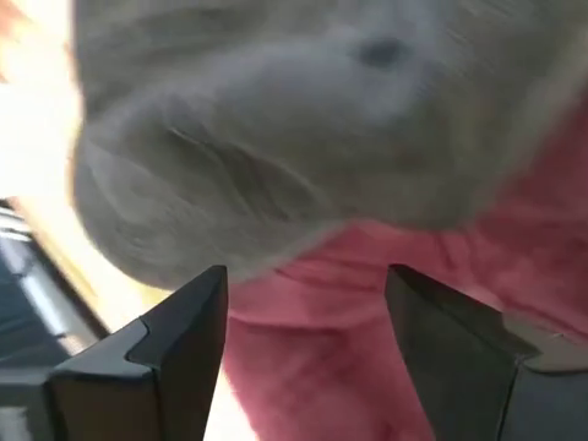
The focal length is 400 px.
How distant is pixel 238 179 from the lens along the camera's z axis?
12.5 cm

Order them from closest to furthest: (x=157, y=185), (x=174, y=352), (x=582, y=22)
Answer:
(x=174, y=352) < (x=582, y=22) < (x=157, y=185)

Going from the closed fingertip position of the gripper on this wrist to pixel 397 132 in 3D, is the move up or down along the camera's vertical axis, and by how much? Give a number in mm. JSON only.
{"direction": "up", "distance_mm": 40}

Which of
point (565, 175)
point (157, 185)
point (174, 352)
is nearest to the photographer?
point (174, 352)

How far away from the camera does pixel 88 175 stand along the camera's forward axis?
162 millimetres

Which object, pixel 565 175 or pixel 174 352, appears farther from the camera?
pixel 565 175

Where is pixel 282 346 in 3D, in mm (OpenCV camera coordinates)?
(-5, 50, 158)

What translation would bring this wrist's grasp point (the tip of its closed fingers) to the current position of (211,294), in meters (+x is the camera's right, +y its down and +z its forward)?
(-0.024, -0.003, -0.026)

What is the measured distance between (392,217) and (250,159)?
0.149ft

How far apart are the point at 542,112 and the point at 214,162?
8.8cm

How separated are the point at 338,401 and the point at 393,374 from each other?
0.024 m

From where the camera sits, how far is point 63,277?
34.3 centimetres

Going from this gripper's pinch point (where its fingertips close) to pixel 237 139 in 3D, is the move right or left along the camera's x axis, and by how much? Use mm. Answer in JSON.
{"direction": "left", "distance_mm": 22}

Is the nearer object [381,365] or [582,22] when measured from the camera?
[582,22]

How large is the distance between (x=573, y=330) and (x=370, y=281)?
0.206 feet

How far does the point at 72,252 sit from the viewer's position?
1.055 ft

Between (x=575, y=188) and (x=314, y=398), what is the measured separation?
113mm

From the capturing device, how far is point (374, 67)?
9.6 cm

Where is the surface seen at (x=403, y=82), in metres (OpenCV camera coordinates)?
(0.025, -0.032, 0.094)

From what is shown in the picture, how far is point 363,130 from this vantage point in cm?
10.0

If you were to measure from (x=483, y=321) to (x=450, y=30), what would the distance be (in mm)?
62

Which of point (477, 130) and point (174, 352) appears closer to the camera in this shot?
point (174, 352)

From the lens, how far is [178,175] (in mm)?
134

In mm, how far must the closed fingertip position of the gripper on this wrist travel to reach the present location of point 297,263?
36

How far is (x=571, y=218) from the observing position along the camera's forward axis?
0.388ft

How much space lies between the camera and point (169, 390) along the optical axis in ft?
0.195

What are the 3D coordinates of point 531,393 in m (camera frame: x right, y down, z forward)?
(0.034, 0.025, 0.059)
